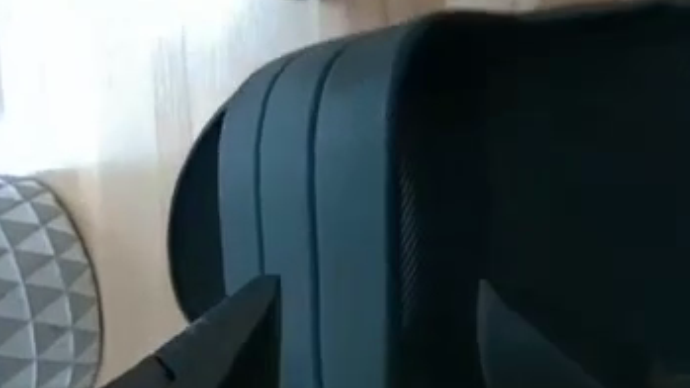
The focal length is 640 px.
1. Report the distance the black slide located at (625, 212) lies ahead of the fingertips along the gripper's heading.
1.9 centimeters
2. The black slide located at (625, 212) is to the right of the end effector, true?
yes
